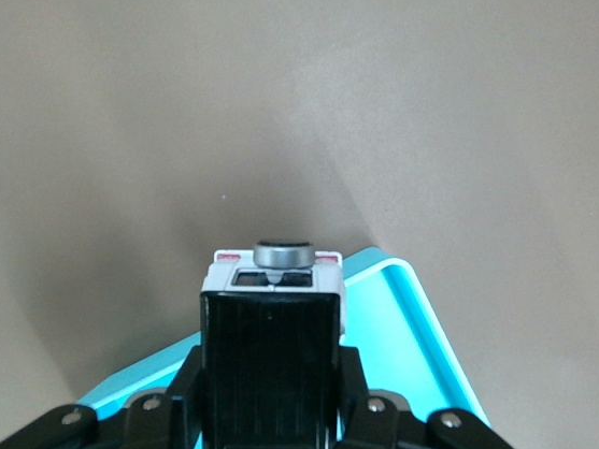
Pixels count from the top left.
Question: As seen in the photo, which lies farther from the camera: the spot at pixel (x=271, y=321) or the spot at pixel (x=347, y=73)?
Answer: The spot at pixel (x=347, y=73)

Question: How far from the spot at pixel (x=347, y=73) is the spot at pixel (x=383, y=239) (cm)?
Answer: 14.8 cm

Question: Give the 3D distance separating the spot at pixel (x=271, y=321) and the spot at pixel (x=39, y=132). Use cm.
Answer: 35.0 cm

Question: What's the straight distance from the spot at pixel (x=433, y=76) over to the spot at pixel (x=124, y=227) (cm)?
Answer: 30.6 cm

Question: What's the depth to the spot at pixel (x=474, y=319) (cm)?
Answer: 37.9 cm

